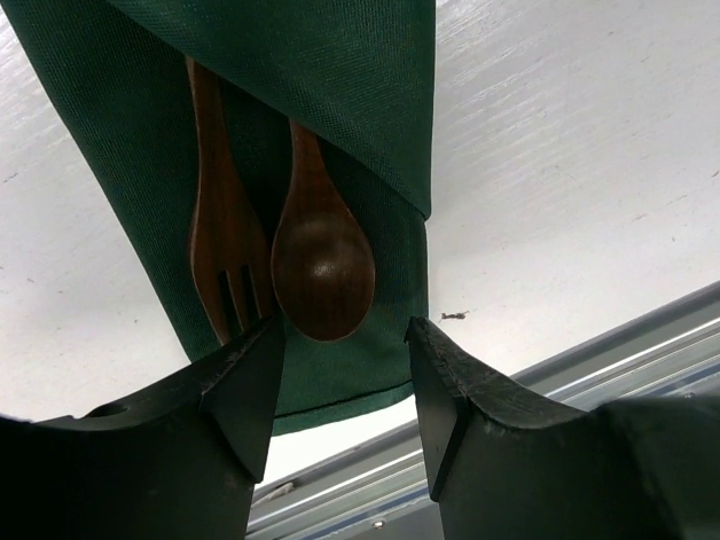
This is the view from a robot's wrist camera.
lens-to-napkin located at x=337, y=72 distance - 4.2 inches.
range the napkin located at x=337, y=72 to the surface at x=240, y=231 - 2.0 inches.
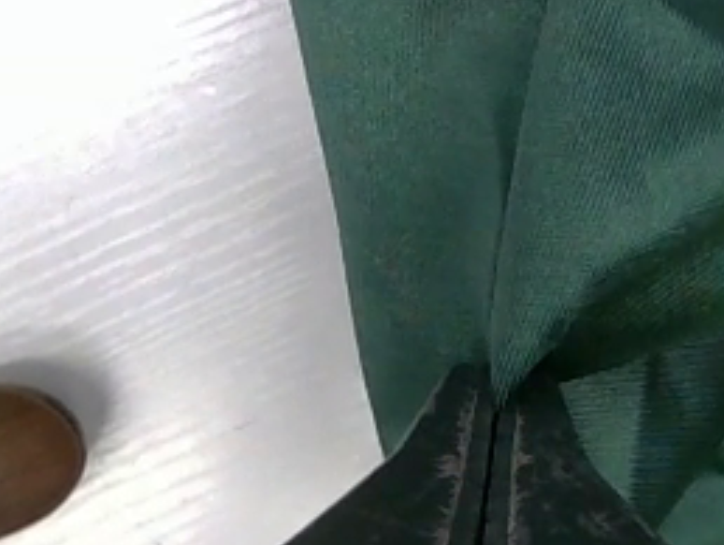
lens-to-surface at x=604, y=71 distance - 6.2 inches.
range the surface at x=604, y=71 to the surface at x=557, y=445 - 2.7 inches.
